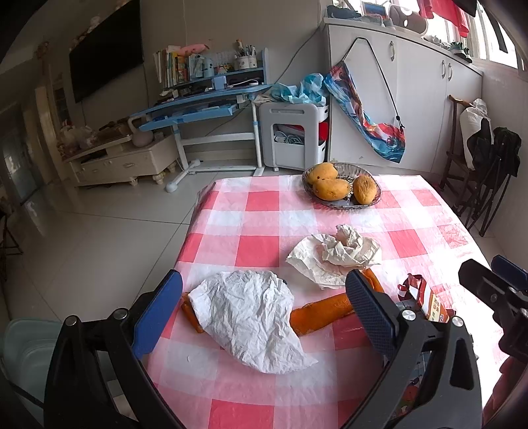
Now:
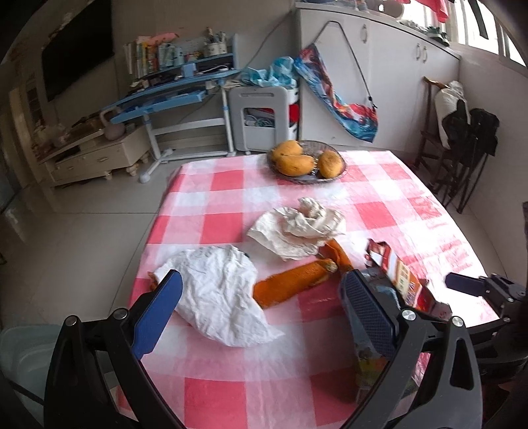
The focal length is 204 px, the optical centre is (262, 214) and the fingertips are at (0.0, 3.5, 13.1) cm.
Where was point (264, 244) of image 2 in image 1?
[302, 272]
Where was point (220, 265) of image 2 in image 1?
[258, 292]
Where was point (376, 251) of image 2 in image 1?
[414, 285]
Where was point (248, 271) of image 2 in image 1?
[286, 299]
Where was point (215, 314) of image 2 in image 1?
[252, 341]
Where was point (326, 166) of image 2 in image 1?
[362, 191]
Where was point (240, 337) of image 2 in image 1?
[276, 365]
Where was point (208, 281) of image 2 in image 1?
[246, 307]
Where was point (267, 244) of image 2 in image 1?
[306, 272]
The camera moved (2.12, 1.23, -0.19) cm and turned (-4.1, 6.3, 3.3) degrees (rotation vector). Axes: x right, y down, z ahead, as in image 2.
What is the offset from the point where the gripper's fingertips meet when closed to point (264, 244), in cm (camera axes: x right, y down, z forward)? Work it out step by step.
Match in image 1: (302, 272)
Lens distortion: too large to triangulate
Depth: about 22.6 cm
Right of the camera = (x - centre x) * depth / focal length = (264 - 262) * 22.6 / 204 = 0.2 cm
Down from the camera = (y - centre y) * depth / focal length = (244 - 214) * 22.6 / 204 = 3.3 cm
Offset = (right, down, depth) - fingertips = (0.2, 3.3, 22.6) - (0.0, 3.5, 13.1) = (0.2, -0.2, 9.5) cm
If I closed now, would that point be between the fingertips? no
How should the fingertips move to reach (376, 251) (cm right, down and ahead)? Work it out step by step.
Match in image 1: (414, 285)
Lens distortion: too large to triangulate
Depth: about 14.4 cm
Right of the camera: about 9.2 cm
Down from the camera: about 3.0 cm
Offset = (right, down, depth) - fingertips = (9.2, 3.0, 14.4) - (0.0, 3.5, 13.1) = (9.2, -0.5, 1.3) cm
If I closed now, would that point be between the fingertips? no
